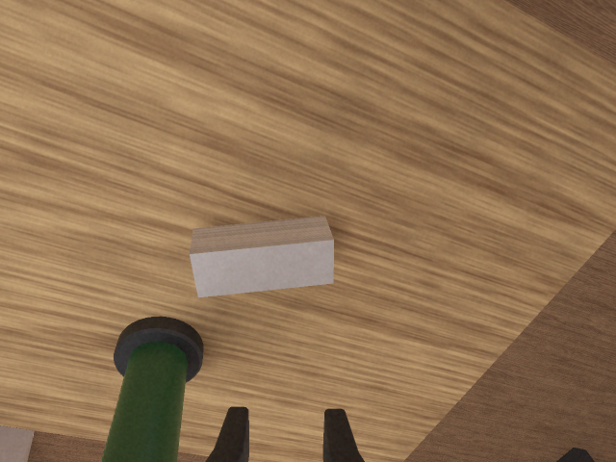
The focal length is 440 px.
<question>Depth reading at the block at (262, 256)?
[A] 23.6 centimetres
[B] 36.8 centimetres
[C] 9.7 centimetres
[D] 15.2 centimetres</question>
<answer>B</answer>
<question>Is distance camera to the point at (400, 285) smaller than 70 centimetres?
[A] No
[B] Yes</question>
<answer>B</answer>
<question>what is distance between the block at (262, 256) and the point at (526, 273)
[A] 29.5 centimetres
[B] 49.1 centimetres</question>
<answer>A</answer>
